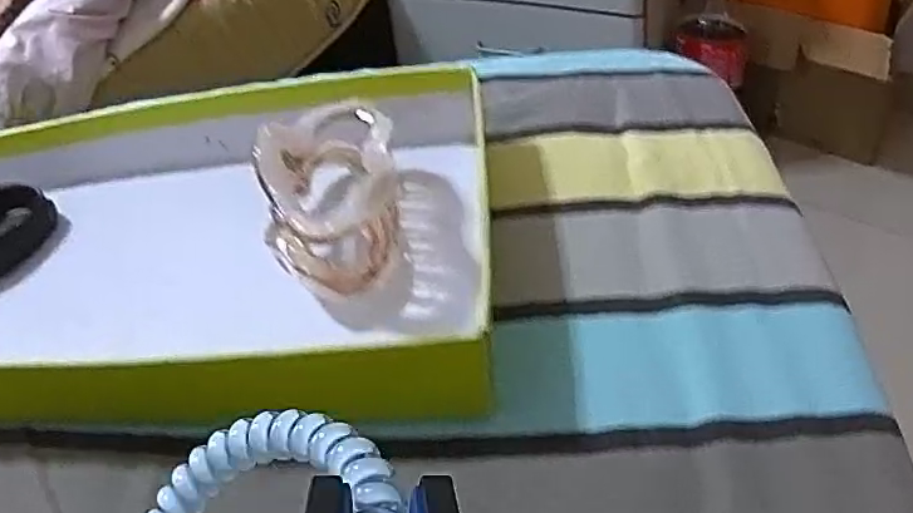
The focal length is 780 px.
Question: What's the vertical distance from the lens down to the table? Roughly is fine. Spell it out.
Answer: seven inches

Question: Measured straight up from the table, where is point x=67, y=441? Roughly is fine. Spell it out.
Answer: zero inches

